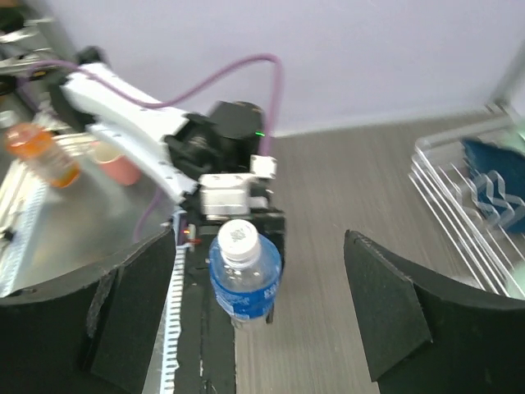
Prompt: How far is the white cap at column 238, row 237 from where the picture was taken? (in inches) No need to be exact. Leave out the unit.
Response: 9

Prompt: Does the width of the white cap at column 238, row 237 exceed 0.59 inches?
Response: yes

Prompt: Compute the depth of the pink cup at column 113, row 163 in camera coordinates. (in inches) No need to be exact. Leave out the unit.
Response: 27

